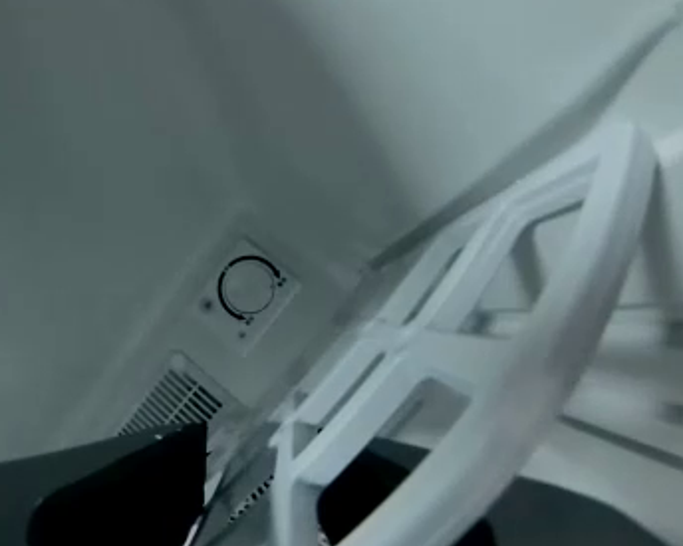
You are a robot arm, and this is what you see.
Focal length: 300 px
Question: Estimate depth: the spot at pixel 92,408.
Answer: The depth is 6.5 in.

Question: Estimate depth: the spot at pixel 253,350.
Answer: The depth is 7.7 in.

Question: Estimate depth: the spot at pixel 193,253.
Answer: The depth is 7.4 in.

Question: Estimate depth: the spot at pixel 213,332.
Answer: The depth is 7.5 in.

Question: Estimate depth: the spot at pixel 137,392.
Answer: The depth is 7.0 in.

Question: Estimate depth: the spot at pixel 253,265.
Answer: The depth is 7.8 in.

